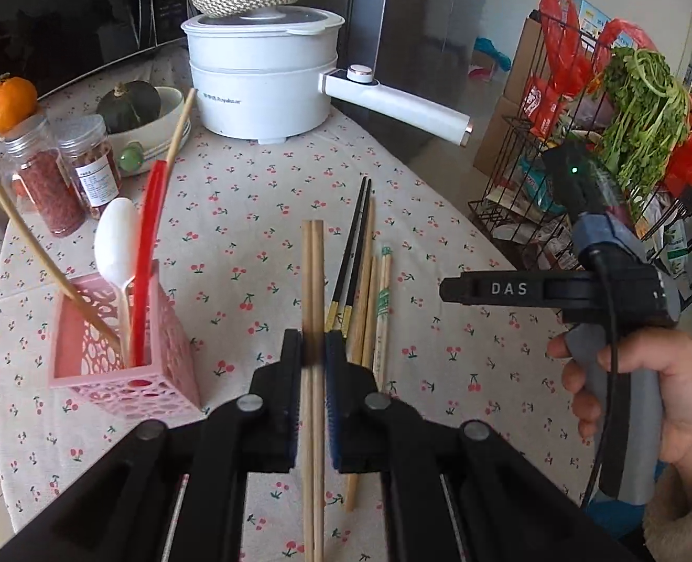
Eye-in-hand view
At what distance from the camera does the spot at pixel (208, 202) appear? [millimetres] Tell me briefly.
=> 344 mm from the camera.
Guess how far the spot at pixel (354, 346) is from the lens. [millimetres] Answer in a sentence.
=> I'd estimate 264 mm.
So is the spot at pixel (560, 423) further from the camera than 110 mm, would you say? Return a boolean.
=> true
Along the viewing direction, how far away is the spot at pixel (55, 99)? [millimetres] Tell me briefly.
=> 306 mm from the camera.
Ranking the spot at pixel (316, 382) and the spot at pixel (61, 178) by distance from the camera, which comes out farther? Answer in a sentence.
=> The spot at pixel (61, 178) is farther.
